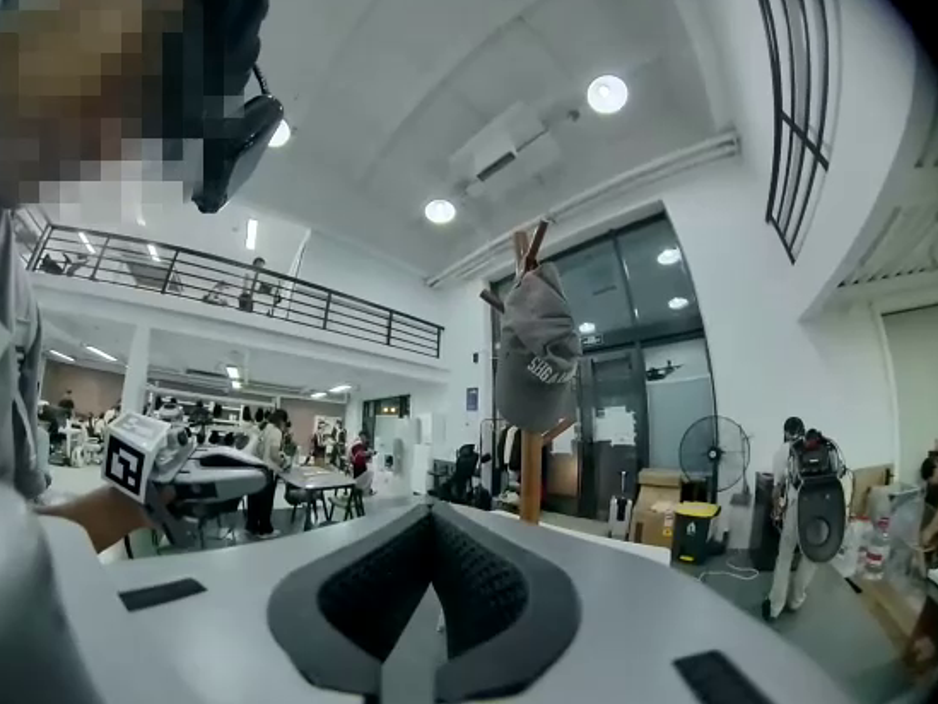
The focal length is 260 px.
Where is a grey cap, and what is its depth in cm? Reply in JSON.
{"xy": [539, 346], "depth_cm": 31.7}
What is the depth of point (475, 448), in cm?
465.8
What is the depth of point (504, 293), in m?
4.988
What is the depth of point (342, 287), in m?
4.502
